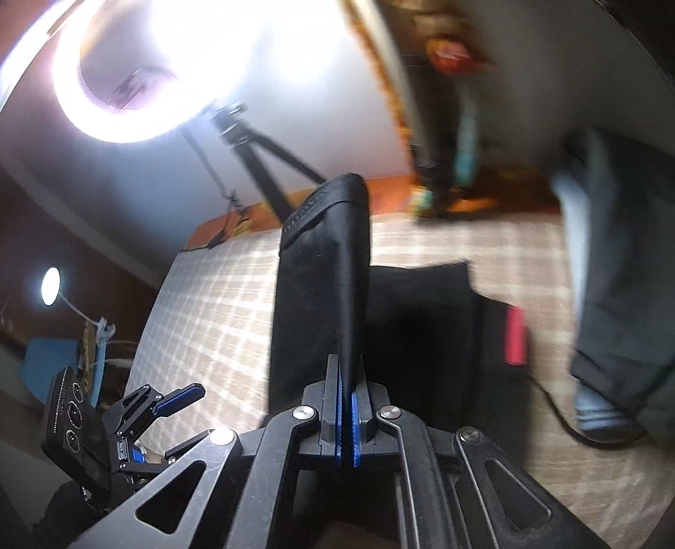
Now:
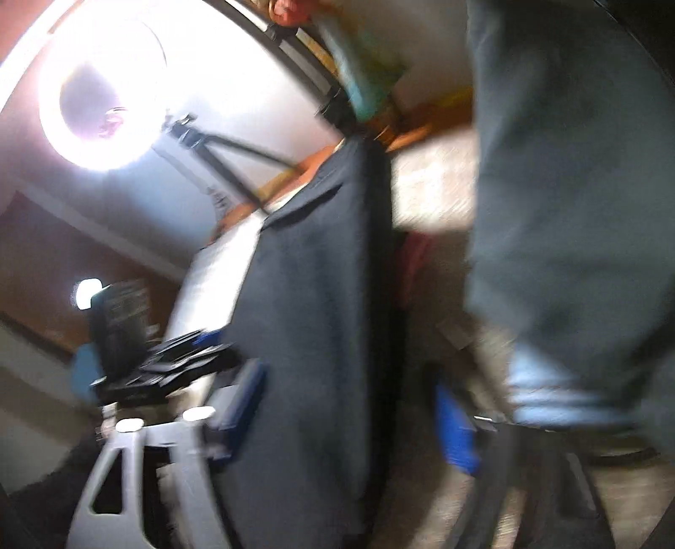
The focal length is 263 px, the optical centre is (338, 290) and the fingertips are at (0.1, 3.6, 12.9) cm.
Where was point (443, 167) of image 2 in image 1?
[520, 249]
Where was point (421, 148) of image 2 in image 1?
[493, 222]
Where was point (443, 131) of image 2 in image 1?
[513, 210]
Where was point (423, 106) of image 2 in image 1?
[486, 171]
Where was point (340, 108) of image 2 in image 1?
[442, 169]
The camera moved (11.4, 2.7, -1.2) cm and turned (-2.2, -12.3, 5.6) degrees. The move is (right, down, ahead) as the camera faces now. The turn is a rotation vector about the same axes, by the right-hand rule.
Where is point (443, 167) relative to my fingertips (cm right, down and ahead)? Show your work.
Same point in image 1: (520, 249)
Lens distortion: too large to triangulate
Estimated depth ≈ 16.4 cm
Right of the camera ≈ 7.6 cm
Down from the camera ≈ -8.8 cm
From the fingertips = (right, down, depth) − fingertips = (7.6, -8.8, 16.4) − (0.1, 3.6, 12.9) = (7.5, -12.4, 3.5) cm
Would closing now pinch that exact spot? no
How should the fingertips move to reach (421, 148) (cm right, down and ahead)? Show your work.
Same point in image 1: (493, 222)
Lens distortion: too large to triangulate
Estimated depth ≈ 18.4 cm
Right of the camera ≈ 6.8 cm
Down from the camera ≈ -11.5 cm
From the fingertips = (right, down, depth) − fingertips = (6.8, -11.5, 18.4) − (0.1, 3.6, 12.9) = (6.7, -15.1, 5.5) cm
Would closing now pinch that exact spot? no
